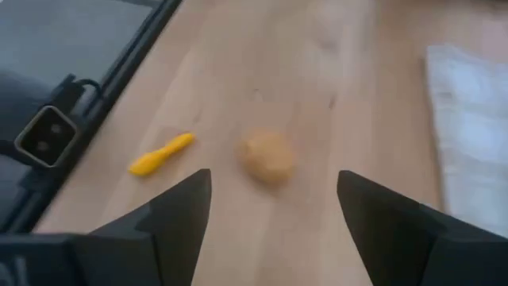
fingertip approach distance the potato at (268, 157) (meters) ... 0.109
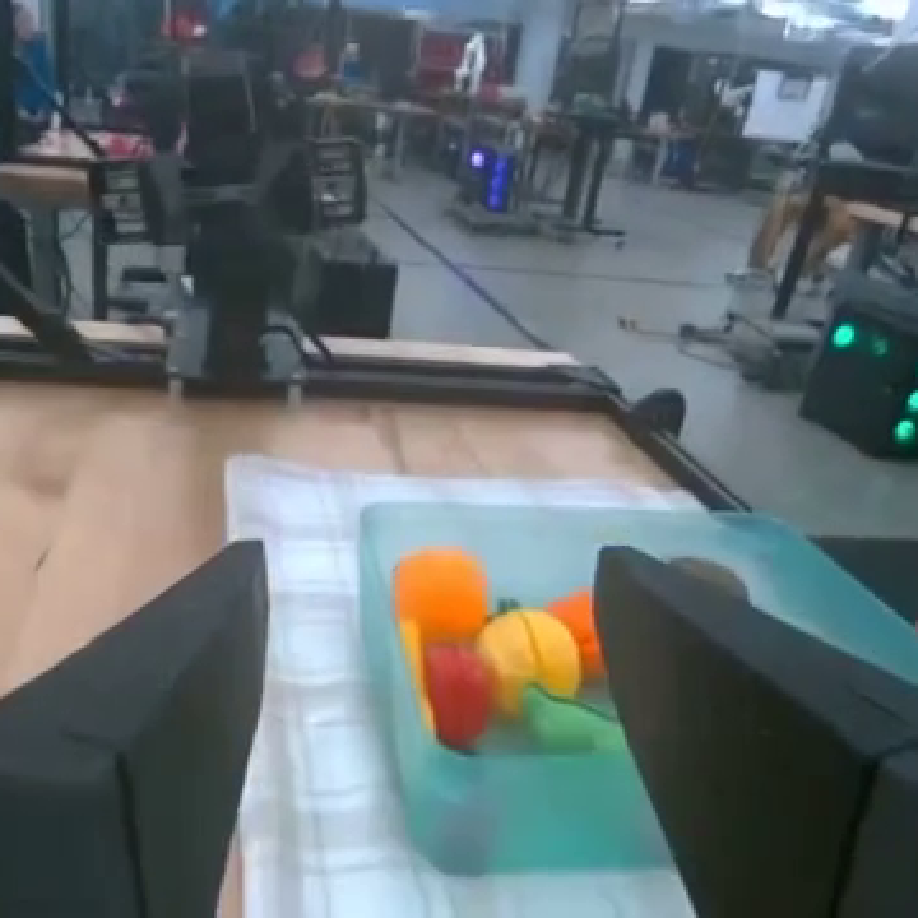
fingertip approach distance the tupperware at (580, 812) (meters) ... 0.147
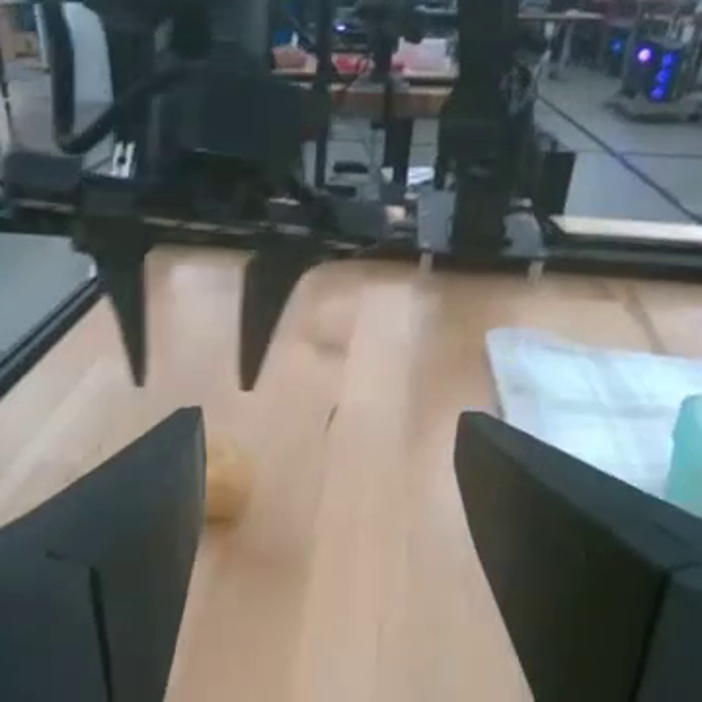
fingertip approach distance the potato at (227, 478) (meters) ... 0.188
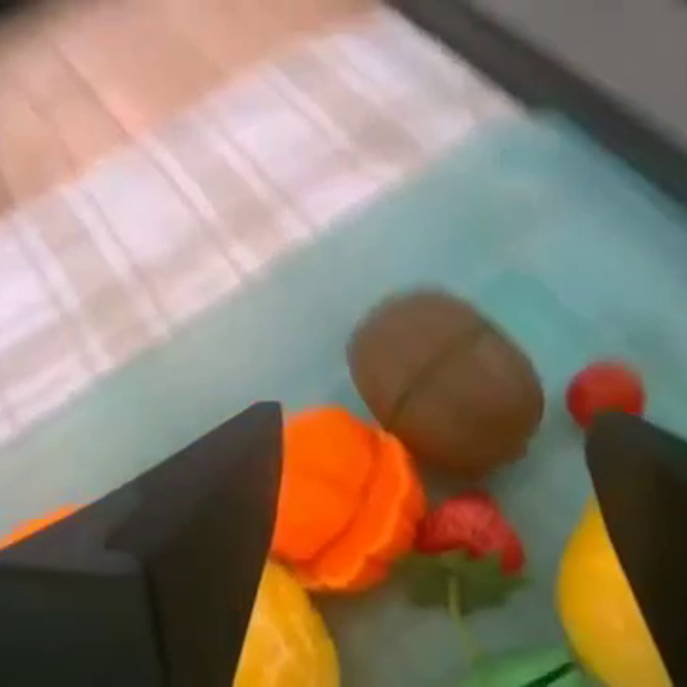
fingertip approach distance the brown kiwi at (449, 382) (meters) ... 0.068
